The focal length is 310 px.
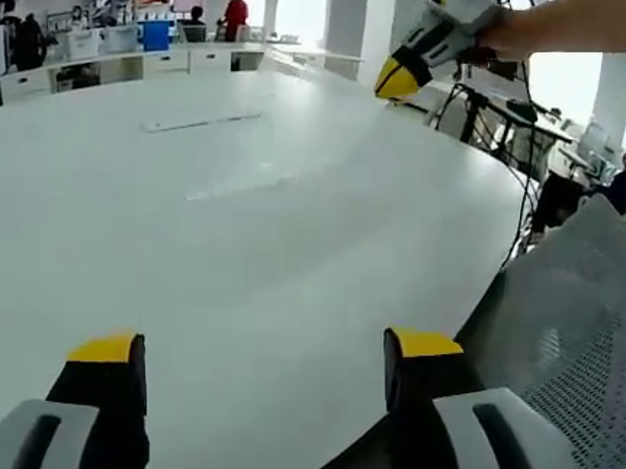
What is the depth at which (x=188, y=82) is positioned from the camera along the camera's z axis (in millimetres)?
894

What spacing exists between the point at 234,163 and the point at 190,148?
0.09 meters

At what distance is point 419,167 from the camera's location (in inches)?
21.97

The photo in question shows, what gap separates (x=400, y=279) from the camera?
0.30 meters

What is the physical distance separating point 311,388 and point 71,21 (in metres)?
6.92

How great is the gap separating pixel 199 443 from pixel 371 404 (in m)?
0.12

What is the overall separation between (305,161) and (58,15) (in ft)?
22.24

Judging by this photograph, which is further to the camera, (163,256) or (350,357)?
(163,256)

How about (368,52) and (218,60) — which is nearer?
(218,60)

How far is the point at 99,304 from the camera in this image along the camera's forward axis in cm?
20.6

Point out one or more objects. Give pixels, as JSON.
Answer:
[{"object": "clear plastic zip bag", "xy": [243, 188]}]

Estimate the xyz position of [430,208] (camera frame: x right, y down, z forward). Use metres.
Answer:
(0.176, -0.034, 0.433)

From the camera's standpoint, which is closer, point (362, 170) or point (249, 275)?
point (249, 275)

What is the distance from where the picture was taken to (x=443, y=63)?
268 mm

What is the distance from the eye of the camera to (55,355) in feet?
0.51

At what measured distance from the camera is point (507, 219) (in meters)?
0.45

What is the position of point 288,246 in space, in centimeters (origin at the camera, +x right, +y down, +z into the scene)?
(-2.5, 1.2, 31.6)

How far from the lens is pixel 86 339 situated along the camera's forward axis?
0.583 feet
